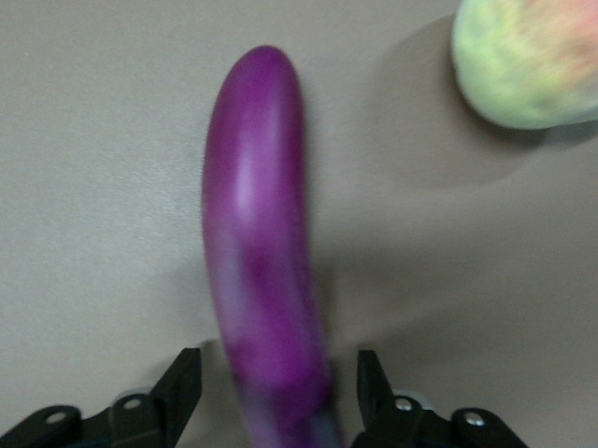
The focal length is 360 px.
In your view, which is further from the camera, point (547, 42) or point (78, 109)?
point (78, 109)

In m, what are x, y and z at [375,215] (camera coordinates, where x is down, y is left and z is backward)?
(-0.006, -0.033, -0.166)

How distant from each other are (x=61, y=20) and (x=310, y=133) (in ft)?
0.39

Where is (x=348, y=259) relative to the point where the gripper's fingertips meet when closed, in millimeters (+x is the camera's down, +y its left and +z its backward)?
(-48, -31, -1)

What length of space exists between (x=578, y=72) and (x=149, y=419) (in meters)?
0.17

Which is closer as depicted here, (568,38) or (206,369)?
(568,38)

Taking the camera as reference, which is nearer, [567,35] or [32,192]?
[567,35]

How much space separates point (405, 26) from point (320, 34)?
4.0 centimetres

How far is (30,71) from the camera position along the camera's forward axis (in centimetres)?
15.7

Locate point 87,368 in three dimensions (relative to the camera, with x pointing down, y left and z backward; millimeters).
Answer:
(62, 95, -159)

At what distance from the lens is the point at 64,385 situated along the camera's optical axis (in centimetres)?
15.8

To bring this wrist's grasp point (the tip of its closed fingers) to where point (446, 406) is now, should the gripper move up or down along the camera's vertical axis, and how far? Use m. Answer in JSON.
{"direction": "down", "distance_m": 0.021}

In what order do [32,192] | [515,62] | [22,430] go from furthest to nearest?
[32,192] > [515,62] > [22,430]

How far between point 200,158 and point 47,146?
67 millimetres

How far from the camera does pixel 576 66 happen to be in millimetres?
113

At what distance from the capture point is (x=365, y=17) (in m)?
0.16

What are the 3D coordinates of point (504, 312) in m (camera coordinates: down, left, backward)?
(0.040, -0.095, -0.169)

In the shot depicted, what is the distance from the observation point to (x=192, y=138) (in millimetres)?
161

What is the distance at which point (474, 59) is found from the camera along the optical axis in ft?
0.43

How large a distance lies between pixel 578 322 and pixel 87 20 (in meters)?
0.27

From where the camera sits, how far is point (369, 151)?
6.51 inches

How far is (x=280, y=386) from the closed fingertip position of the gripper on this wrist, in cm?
3.7

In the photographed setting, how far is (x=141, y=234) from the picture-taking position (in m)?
0.16

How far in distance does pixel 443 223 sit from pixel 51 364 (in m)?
0.19

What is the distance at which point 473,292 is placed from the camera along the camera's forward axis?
16.8 centimetres

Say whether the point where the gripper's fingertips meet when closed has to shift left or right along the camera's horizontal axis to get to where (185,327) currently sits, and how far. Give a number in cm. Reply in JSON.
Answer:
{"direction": "left", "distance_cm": 4.2}

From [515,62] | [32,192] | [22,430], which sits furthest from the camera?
[32,192]
